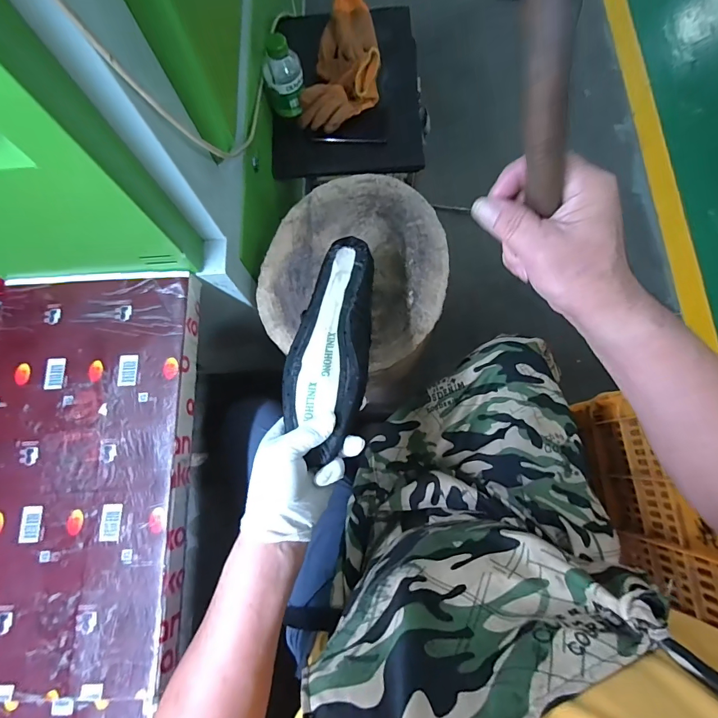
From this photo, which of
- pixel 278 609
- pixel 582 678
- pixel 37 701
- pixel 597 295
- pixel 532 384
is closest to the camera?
pixel 582 678

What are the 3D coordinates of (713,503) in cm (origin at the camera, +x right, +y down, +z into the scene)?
(27.5, 11.2, 30.5)

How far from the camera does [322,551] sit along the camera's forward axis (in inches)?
21.57

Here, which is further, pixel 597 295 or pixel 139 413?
pixel 139 413

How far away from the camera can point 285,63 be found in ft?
2.335

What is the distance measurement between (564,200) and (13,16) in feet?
1.270

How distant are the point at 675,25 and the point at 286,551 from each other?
2.123 m

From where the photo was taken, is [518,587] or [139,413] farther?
[139,413]

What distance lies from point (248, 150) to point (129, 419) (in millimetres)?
453

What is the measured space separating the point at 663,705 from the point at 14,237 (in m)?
0.763

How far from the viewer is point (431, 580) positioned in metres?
0.311

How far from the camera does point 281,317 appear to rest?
1.883 feet

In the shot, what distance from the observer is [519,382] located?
1.973 ft

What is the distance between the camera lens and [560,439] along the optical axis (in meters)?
0.564

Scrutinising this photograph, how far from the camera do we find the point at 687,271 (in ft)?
3.964

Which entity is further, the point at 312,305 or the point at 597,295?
the point at 312,305

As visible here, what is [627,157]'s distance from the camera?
131.9 cm

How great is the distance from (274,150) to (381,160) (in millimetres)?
219

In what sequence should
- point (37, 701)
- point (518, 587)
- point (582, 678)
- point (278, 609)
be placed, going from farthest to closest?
point (37, 701), point (278, 609), point (518, 587), point (582, 678)

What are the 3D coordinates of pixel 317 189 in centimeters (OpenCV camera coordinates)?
(-6.6, -27.0, 62.5)

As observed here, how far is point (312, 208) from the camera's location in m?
0.616

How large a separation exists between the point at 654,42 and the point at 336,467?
2060 millimetres

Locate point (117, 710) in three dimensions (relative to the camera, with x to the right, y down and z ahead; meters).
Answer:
(-0.245, 0.357, 0.399)
